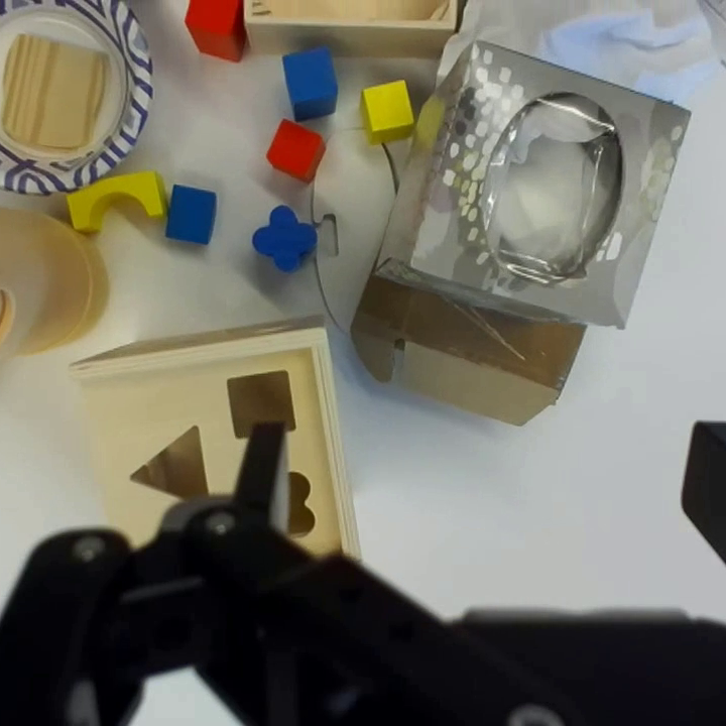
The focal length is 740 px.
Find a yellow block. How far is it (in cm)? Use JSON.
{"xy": [387, 112], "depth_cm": 49.7}
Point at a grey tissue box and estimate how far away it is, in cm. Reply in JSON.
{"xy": [553, 192], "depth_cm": 36.4}
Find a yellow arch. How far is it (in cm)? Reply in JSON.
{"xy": [117, 196], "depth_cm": 50.2}
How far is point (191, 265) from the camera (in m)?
0.527
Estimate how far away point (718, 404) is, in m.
0.561
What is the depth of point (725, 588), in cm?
57.5
